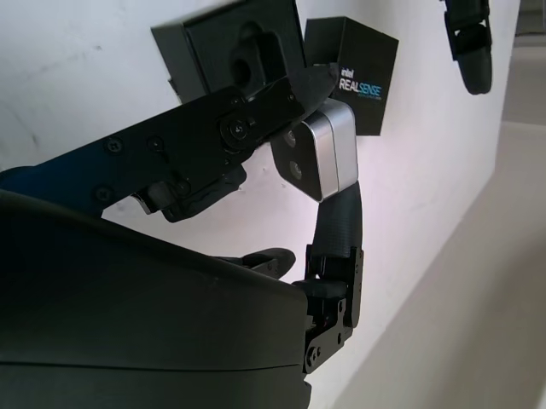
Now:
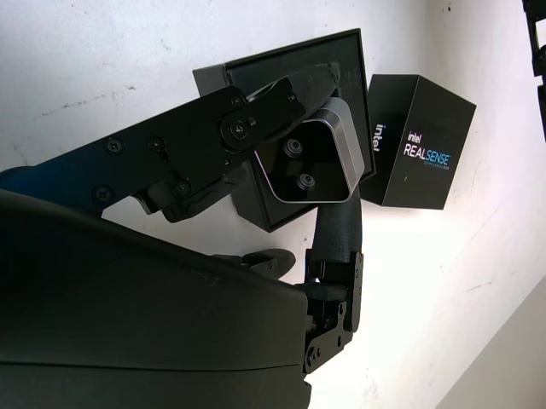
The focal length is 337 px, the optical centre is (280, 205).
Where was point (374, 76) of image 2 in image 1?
[307, 21]
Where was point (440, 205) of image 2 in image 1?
[377, 132]
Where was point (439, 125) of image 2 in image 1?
[368, 60]
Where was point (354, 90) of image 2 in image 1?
[291, 38]
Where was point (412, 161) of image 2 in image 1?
[348, 94]
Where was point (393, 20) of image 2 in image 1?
out of view
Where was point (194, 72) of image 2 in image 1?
[153, 29]
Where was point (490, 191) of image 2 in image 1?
[423, 119]
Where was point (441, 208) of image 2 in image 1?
[378, 134]
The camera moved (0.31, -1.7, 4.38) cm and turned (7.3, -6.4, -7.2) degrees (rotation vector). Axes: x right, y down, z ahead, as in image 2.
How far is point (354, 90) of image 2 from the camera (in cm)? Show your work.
Match in image 1: (291, 38)
Lens distortion: small
Corrected for the turn = (291, 38) rotated by (-7.3, 6.4, 7.2) degrees = (345, 92)
Disparity in x = 345 - 354 = -9 px, too small to triangulate
Depth by eye ≈ 19.1 cm
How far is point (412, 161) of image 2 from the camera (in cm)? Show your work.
Match in image 1: (348, 94)
Lens distortion: small
Corrected for the turn = (348, 94) rotated by (-7.3, 6.4, 7.2) degrees = (396, 149)
Disparity in x = 396 - 412 = -16 px
Pixels from centre = 396 - 280 = 116 px
Depth = (focal length × move right - pixels from centre × move ahead) / disparity = (337 × 0.31 - 116 × 4.38) / (-16) = (104.47 - 508.08) / (-16) = -403.61 / (-16) = 25.2 cm
